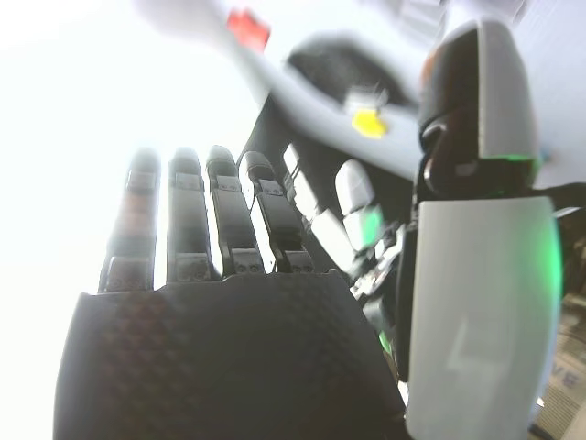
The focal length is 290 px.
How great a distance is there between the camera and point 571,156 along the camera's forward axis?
1.151ft

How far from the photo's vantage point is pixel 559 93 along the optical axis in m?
0.266

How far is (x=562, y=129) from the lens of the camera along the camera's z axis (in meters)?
0.312

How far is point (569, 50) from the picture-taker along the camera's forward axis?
0.722 feet

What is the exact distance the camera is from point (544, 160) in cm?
38.2
